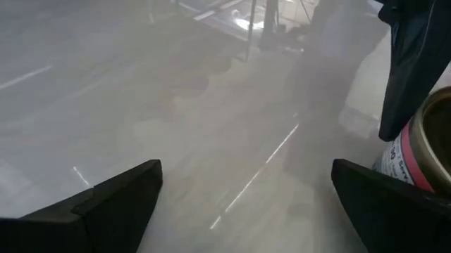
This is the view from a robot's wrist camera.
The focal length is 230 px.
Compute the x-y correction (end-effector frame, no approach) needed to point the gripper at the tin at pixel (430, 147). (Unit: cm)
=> Right 5.7 cm, then up 2.4 cm.
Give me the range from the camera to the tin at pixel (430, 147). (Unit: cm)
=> 7.5 cm.
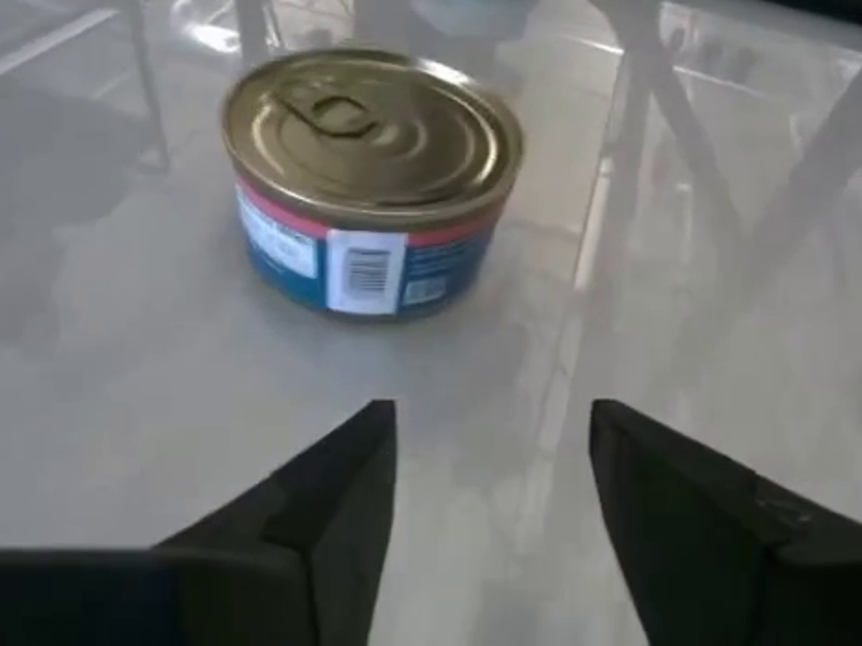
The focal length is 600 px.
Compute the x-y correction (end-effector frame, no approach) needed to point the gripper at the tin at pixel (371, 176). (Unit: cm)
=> Left 2.8 cm, then up 3.8 cm.
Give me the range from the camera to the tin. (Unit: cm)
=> 15.5 cm.
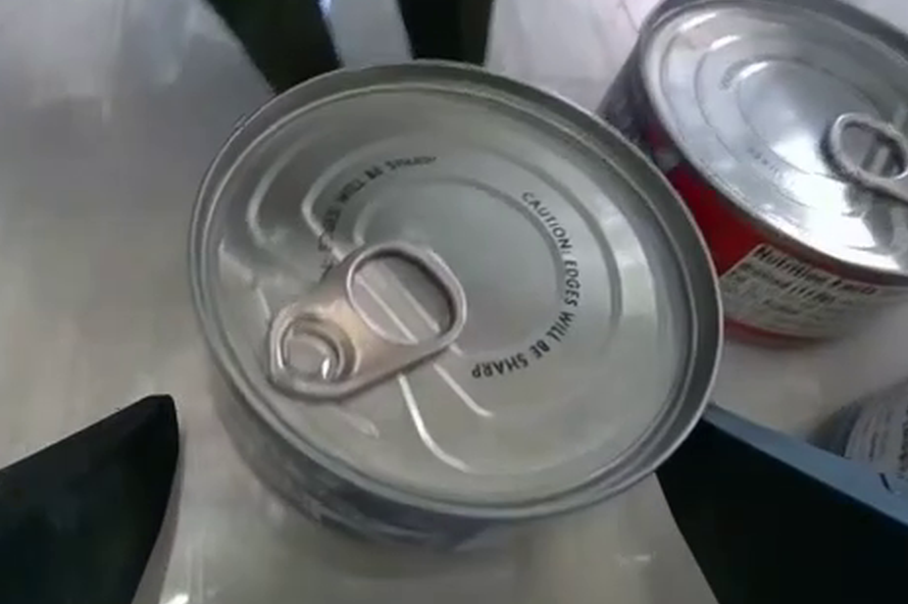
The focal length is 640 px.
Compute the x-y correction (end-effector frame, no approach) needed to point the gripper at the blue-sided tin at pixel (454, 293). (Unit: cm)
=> Right 0.2 cm, then up 2.7 cm.
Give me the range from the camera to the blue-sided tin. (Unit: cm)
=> 9.4 cm.
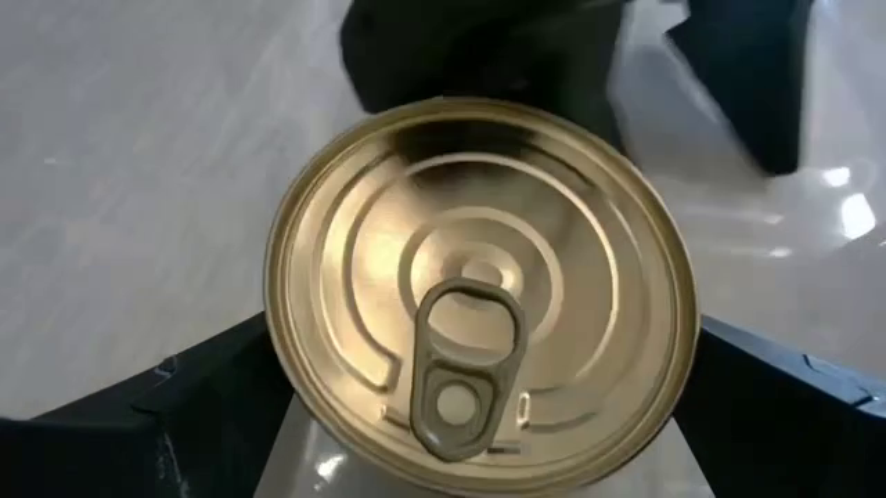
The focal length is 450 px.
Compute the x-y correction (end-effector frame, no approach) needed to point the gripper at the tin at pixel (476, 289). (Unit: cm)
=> Left 0.4 cm, then up 2.0 cm.
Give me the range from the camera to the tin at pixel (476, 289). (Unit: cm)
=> 8.2 cm.
